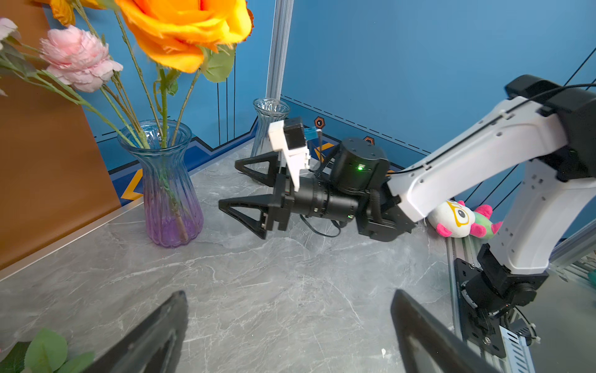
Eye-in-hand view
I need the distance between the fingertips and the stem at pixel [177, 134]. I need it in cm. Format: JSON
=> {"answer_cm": 35.8}
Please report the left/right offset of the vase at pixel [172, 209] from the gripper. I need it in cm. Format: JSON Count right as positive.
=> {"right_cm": -21.2}
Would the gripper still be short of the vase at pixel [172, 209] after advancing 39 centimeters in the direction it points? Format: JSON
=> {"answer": false}
